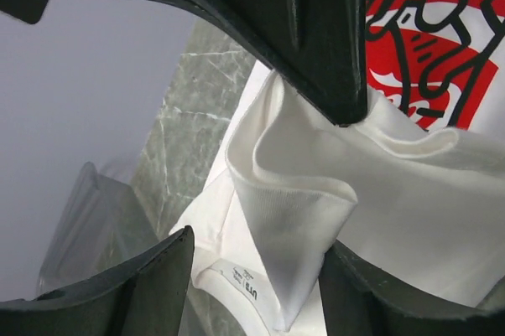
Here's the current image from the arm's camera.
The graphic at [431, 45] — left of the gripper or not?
Nope.
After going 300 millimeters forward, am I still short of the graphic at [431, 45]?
Nope.
